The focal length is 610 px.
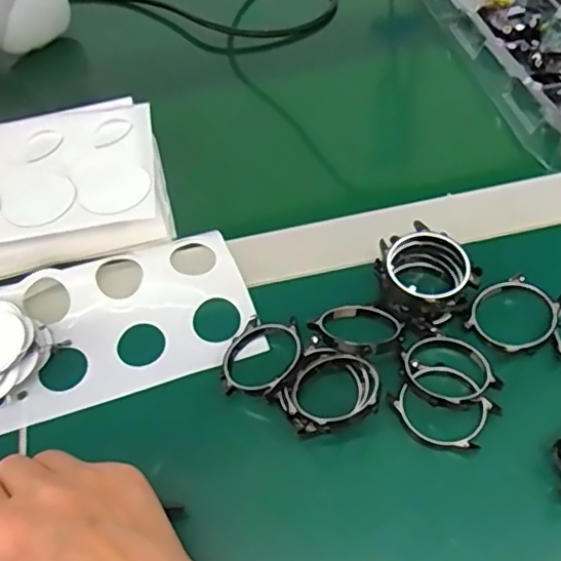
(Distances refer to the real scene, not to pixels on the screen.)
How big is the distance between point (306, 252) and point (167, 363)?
112mm

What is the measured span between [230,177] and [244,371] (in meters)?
0.34

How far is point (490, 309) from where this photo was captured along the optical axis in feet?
1.17

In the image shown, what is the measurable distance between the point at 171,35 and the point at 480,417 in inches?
17.68

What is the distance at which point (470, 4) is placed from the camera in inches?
21.11

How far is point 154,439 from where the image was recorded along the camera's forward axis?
1.038ft

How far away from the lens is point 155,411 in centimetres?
32.7

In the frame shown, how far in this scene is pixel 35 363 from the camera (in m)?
0.34

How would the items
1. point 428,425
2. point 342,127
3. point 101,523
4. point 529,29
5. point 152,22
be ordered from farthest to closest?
1. point 342,127
2. point 152,22
3. point 529,29
4. point 428,425
5. point 101,523

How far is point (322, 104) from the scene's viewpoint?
2.056 feet

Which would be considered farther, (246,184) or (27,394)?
(246,184)

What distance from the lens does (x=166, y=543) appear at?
0.25m

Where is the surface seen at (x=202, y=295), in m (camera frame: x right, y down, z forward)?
(-0.047, 0.010, 0.369)

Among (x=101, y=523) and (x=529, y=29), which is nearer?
(x=101, y=523)

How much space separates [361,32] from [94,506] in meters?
0.49

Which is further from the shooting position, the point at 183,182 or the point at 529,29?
the point at 183,182

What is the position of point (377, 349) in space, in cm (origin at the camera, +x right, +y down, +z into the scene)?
(5.3, 3.7, 32.8)

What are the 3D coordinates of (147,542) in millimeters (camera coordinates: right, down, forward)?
(-56, 109, 246)

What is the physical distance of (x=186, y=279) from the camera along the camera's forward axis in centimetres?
37.5

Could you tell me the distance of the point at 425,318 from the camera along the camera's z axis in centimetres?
33.9

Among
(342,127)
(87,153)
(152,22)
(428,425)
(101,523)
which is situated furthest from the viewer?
(342,127)

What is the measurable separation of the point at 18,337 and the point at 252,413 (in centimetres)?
13.8

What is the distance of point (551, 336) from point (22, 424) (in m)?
0.30
